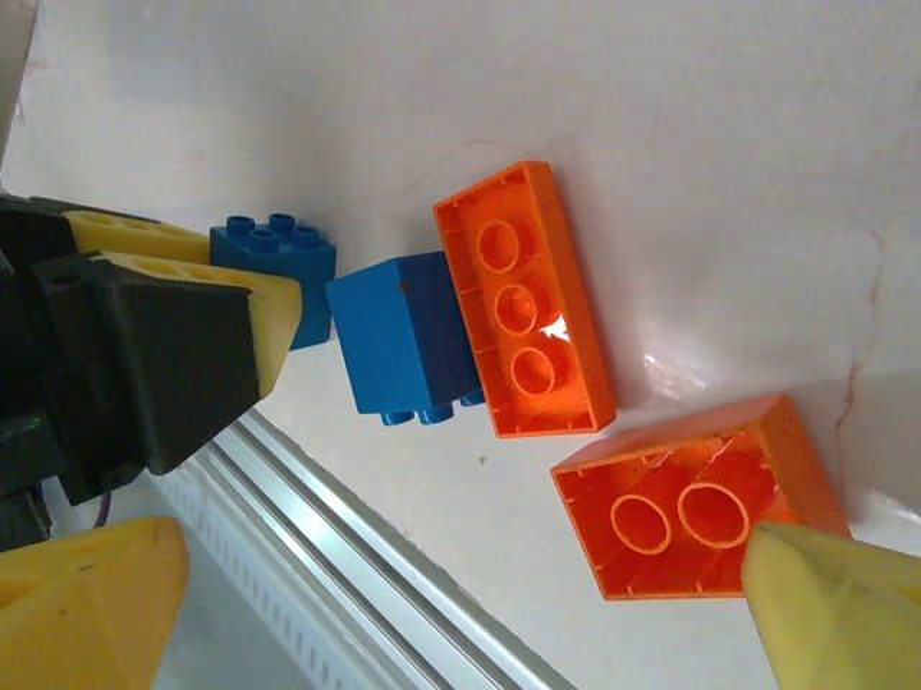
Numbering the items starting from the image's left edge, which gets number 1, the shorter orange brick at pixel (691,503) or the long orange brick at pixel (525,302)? the long orange brick
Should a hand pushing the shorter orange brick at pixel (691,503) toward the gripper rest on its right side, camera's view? yes
